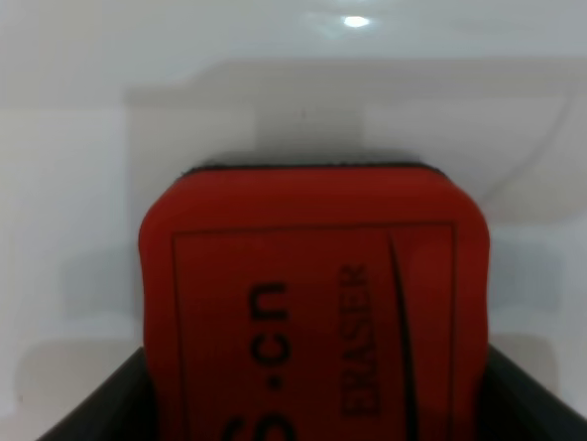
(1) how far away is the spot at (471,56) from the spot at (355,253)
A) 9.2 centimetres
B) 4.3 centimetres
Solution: B) 4.3 centimetres
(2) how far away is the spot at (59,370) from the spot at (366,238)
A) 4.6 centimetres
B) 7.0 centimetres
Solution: B) 7.0 centimetres
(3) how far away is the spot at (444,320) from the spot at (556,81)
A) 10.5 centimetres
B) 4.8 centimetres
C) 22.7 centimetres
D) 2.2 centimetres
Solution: B) 4.8 centimetres
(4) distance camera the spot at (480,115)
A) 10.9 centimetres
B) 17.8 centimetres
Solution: A) 10.9 centimetres
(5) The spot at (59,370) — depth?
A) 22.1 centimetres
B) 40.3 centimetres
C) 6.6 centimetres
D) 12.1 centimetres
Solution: D) 12.1 centimetres
